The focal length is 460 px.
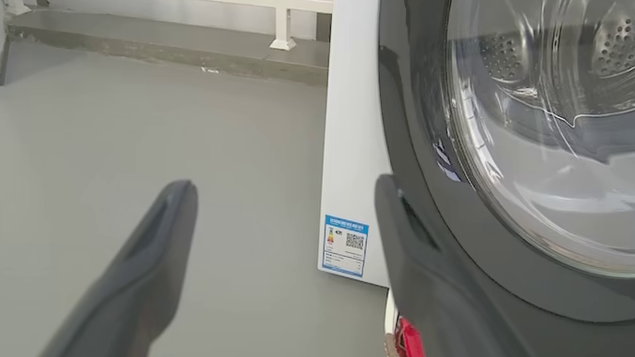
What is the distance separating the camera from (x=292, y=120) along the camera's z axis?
1158 mm

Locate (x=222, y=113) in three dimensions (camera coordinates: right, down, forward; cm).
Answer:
(-24.0, -16.1, 116.7)

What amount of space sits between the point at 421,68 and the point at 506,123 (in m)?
0.115

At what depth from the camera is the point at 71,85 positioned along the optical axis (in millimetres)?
1272

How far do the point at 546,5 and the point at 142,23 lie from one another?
137.7 cm

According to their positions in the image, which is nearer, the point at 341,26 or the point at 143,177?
the point at 341,26

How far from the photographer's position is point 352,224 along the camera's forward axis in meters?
0.666

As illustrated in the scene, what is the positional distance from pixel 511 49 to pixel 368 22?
15.5 centimetres

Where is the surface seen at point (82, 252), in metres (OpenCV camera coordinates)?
(-0.386, 0.121, 0.776)

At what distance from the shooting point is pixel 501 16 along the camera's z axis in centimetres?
47.6

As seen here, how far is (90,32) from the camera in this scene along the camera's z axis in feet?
4.787

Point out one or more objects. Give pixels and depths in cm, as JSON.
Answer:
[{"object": "blue label", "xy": [344, 245], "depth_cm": 69.0}]

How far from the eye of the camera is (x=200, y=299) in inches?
27.92

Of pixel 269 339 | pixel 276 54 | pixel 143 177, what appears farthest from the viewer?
pixel 276 54

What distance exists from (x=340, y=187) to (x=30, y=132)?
0.832 metres

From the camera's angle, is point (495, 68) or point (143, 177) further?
point (143, 177)

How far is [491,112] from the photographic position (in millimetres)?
521

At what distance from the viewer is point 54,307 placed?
2.241 ft
